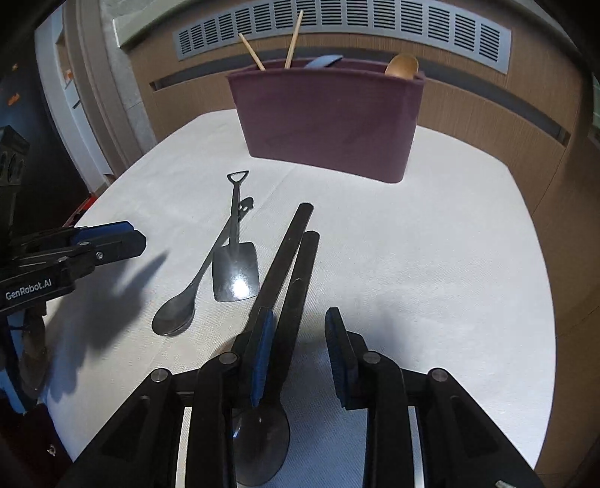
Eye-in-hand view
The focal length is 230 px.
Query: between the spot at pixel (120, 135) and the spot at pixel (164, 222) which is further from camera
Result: the spot at pixel (120, 135)
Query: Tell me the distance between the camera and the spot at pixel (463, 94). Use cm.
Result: 20.2 centimeters
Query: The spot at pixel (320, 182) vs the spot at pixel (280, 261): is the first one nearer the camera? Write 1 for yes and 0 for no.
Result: 0
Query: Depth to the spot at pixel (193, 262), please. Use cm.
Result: 16.6 centimeters
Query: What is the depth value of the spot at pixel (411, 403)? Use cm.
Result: 6.3 centimeters
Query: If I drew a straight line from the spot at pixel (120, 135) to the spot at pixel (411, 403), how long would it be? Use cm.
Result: 72.0 centimeters
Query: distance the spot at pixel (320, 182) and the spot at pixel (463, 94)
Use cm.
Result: 26.6 centimeters
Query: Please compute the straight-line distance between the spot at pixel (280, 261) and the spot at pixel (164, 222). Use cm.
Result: 13.1 centimeters
